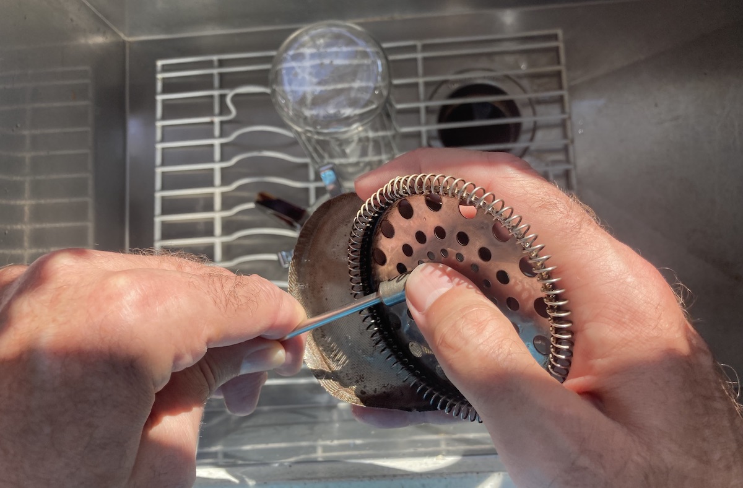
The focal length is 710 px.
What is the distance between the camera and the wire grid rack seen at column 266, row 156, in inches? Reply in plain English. The depth of the wire grid rack seen at column 266, row 156 is 27.6in.
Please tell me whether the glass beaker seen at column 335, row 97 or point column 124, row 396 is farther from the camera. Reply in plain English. Of the glass beaker seen at column 335, row 97 and point column 124, row 396, the more distant from the viewpoint is the glass beaker seen at column 335, row 97.
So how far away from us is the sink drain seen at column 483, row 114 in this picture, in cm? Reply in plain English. The sink drain seen at column 483, row 114 has a depth from the camera of 68.1cm.
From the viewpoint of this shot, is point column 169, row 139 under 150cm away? Yes.
